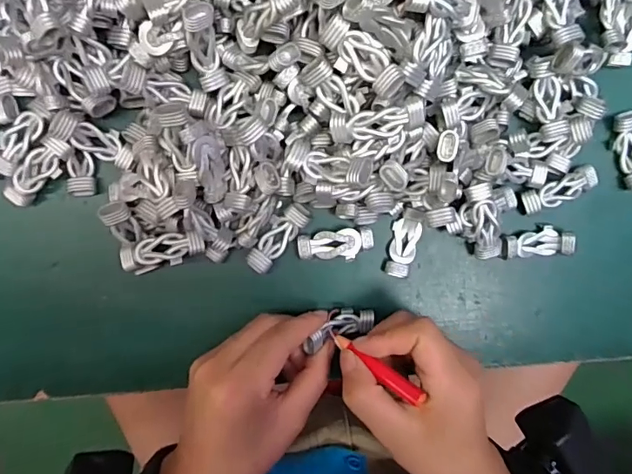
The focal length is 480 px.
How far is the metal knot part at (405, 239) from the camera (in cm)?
28.2
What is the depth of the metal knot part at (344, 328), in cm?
27.7
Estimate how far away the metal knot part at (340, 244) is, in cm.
28.1
